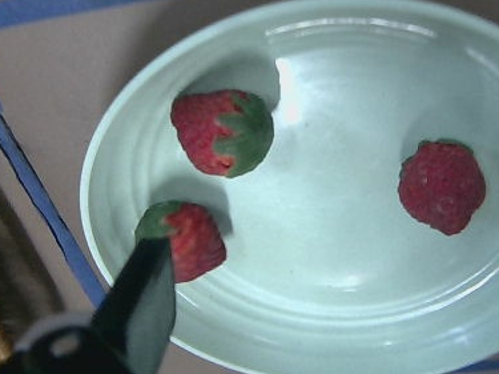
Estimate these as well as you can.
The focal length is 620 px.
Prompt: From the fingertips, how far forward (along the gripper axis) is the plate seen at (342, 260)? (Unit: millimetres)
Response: Roughly 102 mm

